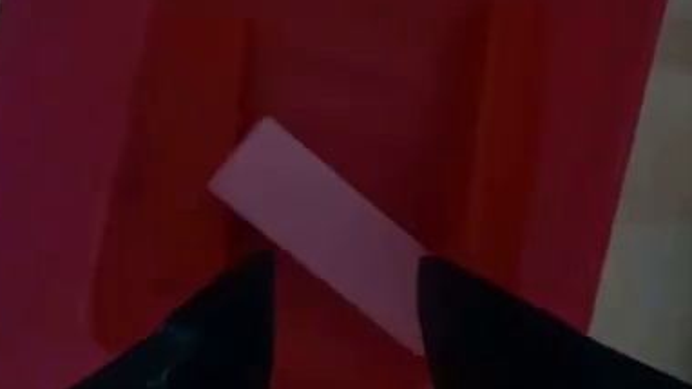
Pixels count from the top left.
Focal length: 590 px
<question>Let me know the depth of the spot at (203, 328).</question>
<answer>Roughly 0.073 m</answer>
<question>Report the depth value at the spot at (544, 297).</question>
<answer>Roughly 0.177 m</answer>
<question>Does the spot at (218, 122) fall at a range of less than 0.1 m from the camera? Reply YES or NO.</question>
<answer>NO</answer>
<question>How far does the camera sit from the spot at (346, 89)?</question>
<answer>Roughly 0.177 m</answer>
